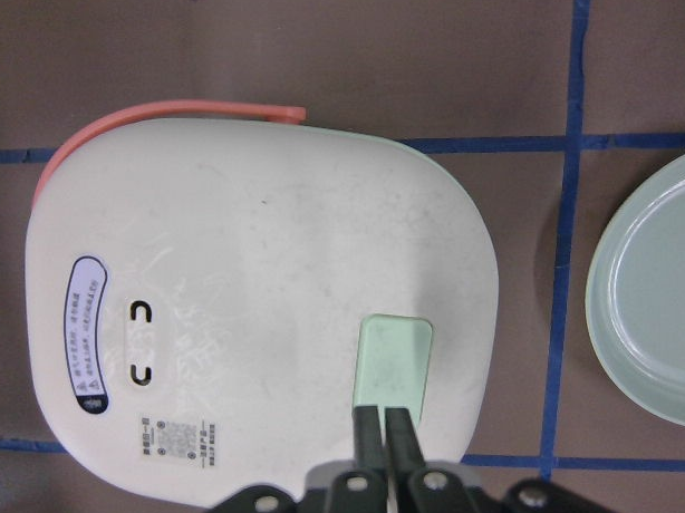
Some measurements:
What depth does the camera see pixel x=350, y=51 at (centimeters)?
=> 33 cm
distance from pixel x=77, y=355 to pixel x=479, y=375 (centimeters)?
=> 15 cm
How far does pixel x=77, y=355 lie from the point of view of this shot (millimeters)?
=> 195 mm
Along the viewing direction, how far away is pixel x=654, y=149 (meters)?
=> 0.33 m
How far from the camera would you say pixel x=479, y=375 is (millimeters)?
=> 193 mm
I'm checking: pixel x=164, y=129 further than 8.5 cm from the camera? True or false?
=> true
